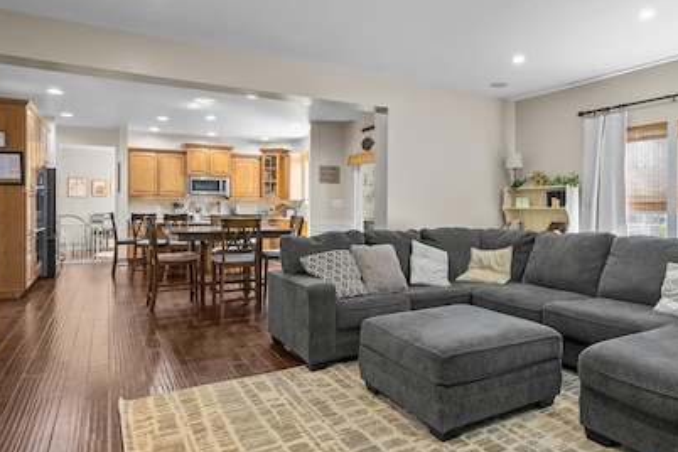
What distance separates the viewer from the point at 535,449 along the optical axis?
2.16m

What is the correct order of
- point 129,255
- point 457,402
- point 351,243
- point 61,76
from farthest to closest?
1. point 129,255
2. point 61,76
3. point 351,243
4. point 457,402

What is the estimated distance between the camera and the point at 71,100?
7.49 metres

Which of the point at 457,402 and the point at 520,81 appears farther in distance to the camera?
the point at 520,81

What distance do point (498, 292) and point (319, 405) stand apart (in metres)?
1.75

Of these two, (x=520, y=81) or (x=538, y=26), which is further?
(x=520, y=81)

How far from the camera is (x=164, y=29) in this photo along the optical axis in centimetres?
423

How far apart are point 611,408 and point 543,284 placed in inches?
75.2

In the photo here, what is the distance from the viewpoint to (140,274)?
8.30 metres

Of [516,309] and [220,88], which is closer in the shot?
[516,309]

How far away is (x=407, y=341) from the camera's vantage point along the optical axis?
254 cm

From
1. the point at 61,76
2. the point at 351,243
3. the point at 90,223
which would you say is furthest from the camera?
the point at 90,223

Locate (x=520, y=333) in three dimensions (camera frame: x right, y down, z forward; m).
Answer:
(0.99, 0.58, 2.49)

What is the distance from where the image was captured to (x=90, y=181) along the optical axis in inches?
443

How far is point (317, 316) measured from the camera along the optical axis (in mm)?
3400

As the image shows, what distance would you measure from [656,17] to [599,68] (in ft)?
4.54

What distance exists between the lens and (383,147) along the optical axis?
18.3ft

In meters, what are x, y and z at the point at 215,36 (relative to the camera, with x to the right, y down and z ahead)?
(-1.03, -1.65, 4.33)

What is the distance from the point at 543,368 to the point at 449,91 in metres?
4.17

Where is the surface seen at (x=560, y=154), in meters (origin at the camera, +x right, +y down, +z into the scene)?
(2.75, -0.88, 5.51)

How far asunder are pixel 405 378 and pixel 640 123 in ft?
13.1

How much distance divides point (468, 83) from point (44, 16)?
4.06 meters

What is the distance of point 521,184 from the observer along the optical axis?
5893mm
